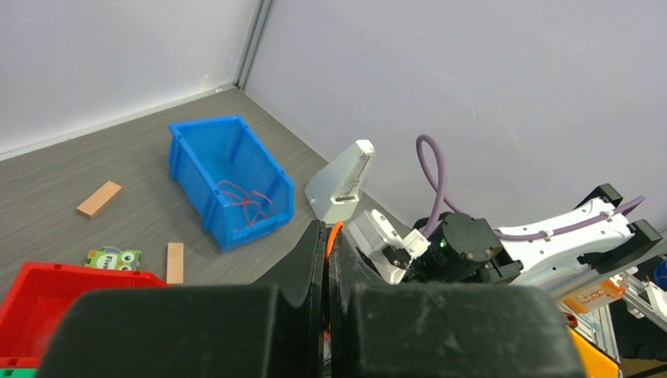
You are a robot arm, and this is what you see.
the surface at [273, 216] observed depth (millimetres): 705
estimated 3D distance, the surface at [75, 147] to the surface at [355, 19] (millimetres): 638
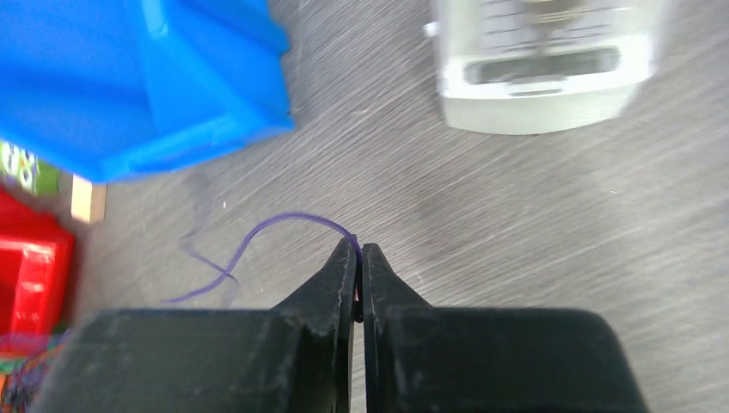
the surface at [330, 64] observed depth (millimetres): 250
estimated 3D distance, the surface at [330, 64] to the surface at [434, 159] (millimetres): 96
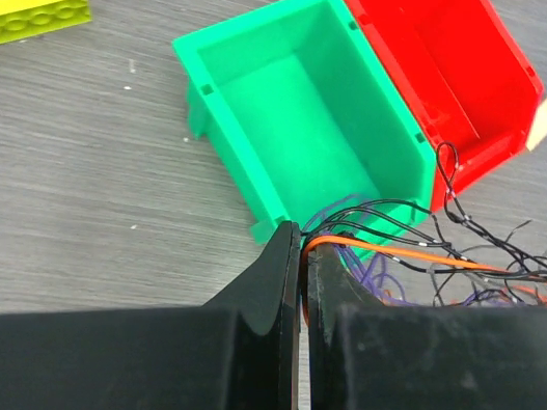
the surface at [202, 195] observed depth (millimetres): 333
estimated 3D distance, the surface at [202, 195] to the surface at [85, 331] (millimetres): 291
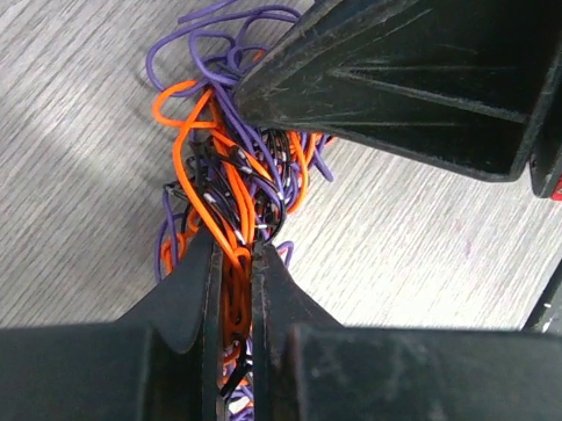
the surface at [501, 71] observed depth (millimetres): 120
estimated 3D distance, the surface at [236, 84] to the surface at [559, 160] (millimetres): 89
